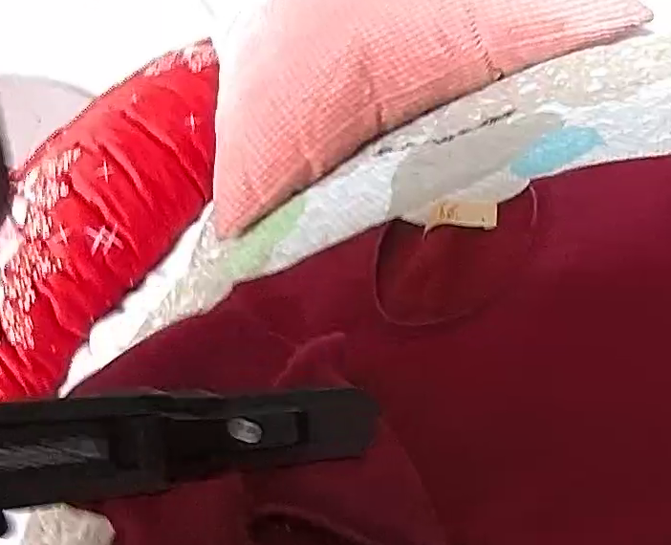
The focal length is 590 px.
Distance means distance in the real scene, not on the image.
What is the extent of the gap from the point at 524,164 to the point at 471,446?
0.205 metres

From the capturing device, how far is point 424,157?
0.429 metres

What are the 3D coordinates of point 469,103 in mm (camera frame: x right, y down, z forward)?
(103, -143, 473)

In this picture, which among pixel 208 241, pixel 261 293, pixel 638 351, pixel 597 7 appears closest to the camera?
pixel 638 351

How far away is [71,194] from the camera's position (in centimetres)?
60.6

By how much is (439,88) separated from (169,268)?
349 mm

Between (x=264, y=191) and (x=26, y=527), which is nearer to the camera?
(x=26, y=527)

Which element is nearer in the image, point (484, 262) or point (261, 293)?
point (484, 262)

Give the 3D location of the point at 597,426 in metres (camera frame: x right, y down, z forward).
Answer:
(0.086, 0.050, 0.175)

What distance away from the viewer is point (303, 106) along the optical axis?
1.598 feet

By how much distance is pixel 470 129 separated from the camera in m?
0.430

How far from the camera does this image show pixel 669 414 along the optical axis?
161 mm

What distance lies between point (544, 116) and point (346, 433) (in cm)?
31.2

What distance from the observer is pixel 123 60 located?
6.312 ft

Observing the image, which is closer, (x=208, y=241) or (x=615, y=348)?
(x=615, y=348)

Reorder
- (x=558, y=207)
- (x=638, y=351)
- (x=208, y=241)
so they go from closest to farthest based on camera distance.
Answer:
(x=638, y=351) → (x=558, y=207) → (x=208, y=241)

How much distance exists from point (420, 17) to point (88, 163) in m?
0.394

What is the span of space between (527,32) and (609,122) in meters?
0.159

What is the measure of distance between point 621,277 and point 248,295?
0.787 feet

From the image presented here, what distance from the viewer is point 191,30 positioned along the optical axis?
7.238 ft

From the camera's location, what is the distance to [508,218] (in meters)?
0.305

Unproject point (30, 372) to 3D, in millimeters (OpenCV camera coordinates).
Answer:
(-320, 80, 547)

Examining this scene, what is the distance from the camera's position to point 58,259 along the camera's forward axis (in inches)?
22.64
